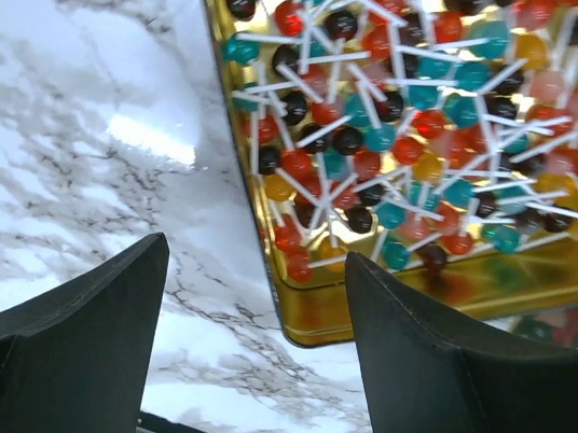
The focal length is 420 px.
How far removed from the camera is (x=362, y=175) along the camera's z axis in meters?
0.203

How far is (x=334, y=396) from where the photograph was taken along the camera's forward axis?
278 mm

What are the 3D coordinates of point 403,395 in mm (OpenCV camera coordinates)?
(22, 35, 84)

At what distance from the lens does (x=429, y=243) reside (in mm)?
222

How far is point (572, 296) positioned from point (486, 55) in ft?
0.413

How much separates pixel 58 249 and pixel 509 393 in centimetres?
23.6

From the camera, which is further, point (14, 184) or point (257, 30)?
point (14, 184)

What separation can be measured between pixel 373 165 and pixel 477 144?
0.048m

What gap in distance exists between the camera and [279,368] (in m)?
0.267

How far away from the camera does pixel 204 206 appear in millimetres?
223

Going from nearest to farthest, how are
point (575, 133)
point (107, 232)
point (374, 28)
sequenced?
point (374, 28) → point (575, 133) → point (107, 232)

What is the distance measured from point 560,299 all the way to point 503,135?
0.287 feet

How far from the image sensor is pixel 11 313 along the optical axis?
0.088 meters

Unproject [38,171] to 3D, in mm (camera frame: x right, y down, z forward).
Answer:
(-130, -23, 211)

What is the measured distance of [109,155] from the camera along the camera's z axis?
0.210 metres

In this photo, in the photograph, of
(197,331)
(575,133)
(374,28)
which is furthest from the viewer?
(197,331)

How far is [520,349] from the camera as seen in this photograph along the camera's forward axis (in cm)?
6.7

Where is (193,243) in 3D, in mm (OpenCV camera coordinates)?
(-53, 15, 231)

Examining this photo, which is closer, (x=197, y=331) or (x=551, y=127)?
(x=551, y=127)

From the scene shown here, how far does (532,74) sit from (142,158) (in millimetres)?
188

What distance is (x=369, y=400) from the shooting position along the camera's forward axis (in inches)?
4.43

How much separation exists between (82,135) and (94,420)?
15.6 cm

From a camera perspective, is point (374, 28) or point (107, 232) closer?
point (374, 28)
